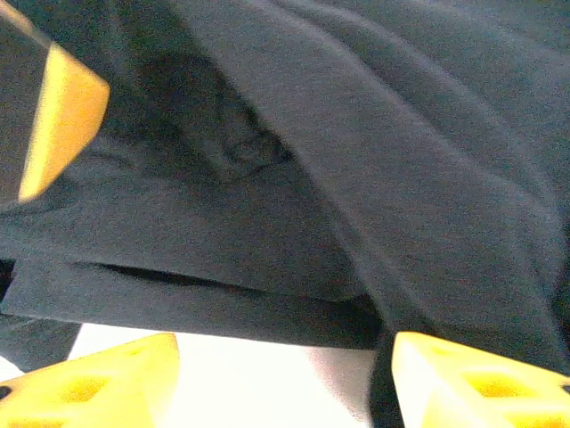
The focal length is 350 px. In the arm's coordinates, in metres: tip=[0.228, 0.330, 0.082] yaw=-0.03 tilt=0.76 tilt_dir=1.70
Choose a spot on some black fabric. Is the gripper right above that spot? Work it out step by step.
Black fabric: pixel (419, 198)
Spot straight below the gripper: (306, 341)
Gap right in the image: about 0.038 m
Gap up in the image: about 0.040 m
Image right, in the arm's axes = (cos(yaw), sin(yaw)) = (cos(-0.03), sin(-0.03)) = (1.000, -0.030)
Image up, in the arm's axes = (-sin(yaw), cos(yaw)) = (0.030, 1.000)
Move = gap right * image right + gap up * image up = 0.038 * (1.000, -0.030) + 0.040 * (0.030, 1.000) = (0.039, 0.039) m
New position = tip + move = (0.228, 0.330) + (0.039, 0.039) = (0.267, 0.369) m
Distance to move = sqrt(0.039^2 + 0.039^2) = 0.055 m
Lined up (within 0.02 m)? 0.055 >= 0.02, so no
